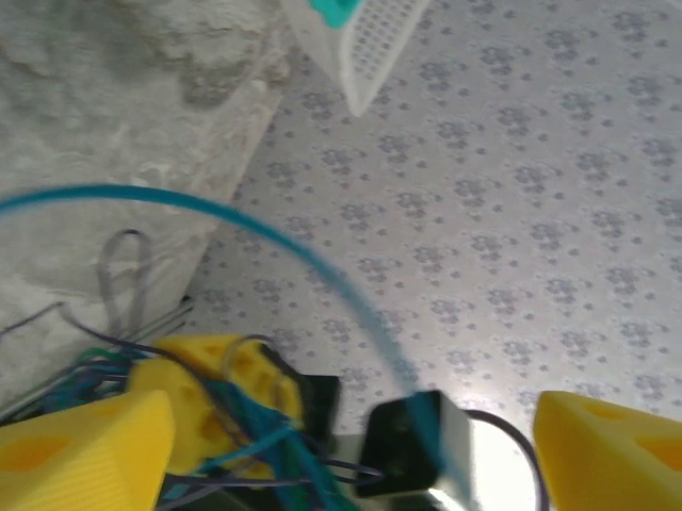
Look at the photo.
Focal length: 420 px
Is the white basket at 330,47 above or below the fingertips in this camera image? above
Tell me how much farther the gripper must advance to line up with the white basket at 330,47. 291mm
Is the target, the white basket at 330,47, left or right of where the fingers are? left
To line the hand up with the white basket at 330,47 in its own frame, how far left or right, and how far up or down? 17mm to the left and 79mm up
